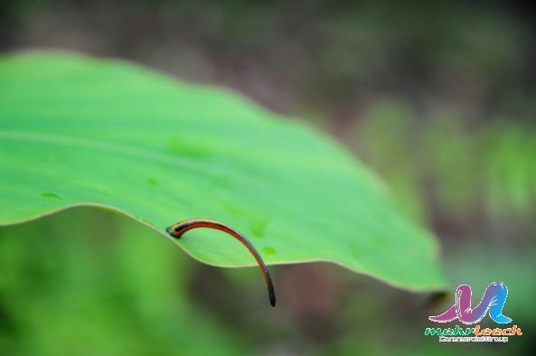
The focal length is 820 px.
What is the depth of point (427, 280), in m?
0.24
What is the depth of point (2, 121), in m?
0.23
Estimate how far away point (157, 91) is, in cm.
28.1
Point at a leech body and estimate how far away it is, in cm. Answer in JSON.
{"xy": [230, 231], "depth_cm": 20.0}
